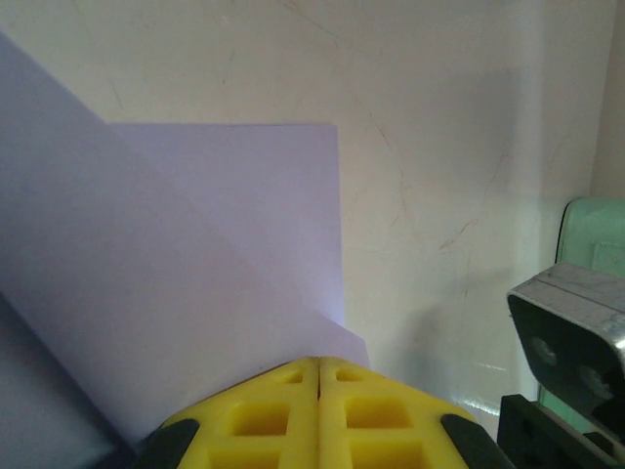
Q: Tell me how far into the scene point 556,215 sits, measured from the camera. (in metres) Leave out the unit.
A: 0.344
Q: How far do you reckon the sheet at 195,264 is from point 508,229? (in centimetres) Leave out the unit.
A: 20.8
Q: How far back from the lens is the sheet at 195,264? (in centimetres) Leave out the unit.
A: 7.1
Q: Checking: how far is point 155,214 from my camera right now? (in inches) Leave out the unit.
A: 2.5
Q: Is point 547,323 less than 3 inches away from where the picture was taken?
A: Nope
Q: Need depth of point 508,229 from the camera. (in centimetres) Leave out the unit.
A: 22.7
